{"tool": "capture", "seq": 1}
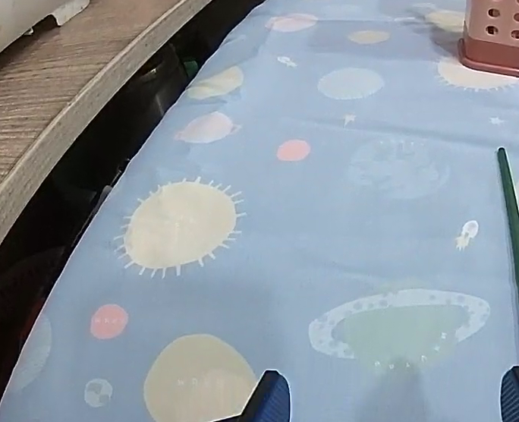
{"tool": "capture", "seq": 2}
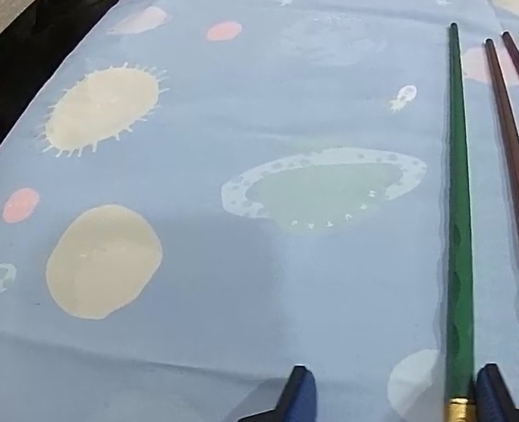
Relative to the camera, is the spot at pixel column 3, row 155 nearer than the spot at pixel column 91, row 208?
No.
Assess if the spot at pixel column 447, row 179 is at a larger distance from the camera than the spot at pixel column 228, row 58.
No.
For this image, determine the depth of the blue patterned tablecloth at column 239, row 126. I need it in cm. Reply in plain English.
About 19.6 centimeters from the camera.
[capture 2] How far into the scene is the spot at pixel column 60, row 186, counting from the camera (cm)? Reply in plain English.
Maybe 19.3 centimeters.
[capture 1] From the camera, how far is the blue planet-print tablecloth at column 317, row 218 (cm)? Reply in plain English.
Roughly 23.1 centimeters from the viewpoint.
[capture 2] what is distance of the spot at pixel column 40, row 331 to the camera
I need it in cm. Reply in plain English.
15.0 centimeters, roughly.
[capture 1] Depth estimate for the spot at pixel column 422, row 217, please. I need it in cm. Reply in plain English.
21.9 centimeters from the camera.
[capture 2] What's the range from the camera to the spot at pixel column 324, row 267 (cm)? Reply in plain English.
I'd estimate 14.8 centimeters.
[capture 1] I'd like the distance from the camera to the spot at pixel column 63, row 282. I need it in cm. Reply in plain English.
Its depth is about 23.4 centimeters.
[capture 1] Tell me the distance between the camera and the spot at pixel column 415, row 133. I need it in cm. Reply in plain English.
It's about 26.6 centimeters away.
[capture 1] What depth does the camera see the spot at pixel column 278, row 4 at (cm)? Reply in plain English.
The camera is 47.1 centimeters from the spot at pixel column 278, row 4.
